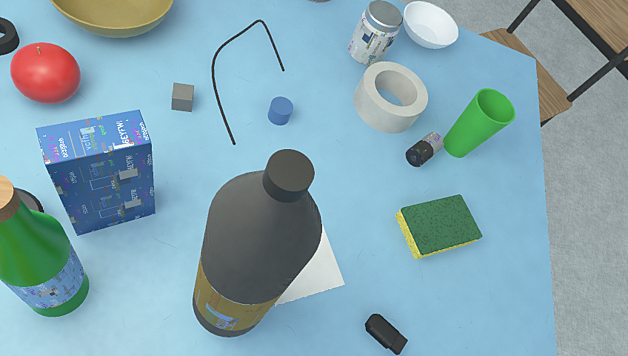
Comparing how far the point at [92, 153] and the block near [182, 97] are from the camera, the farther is the block near [182, 97].
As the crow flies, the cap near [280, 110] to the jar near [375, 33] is 22.0 centimetres.
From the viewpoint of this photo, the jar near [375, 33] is 72.7 centimetres away.
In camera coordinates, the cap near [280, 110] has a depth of 65.3 centimetres.
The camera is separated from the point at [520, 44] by 183.5 centimetres.
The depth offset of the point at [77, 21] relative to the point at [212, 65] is -9.2 centimetres.
